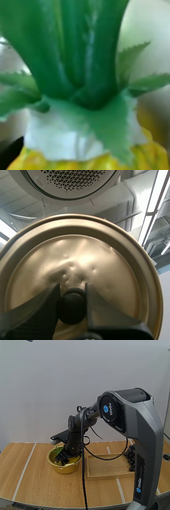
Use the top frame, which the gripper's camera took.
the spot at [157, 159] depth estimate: 91mm
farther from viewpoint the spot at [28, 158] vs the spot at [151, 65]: the spot at [151, 65]
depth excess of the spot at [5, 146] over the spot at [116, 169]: 29mm
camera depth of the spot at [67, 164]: 84mm
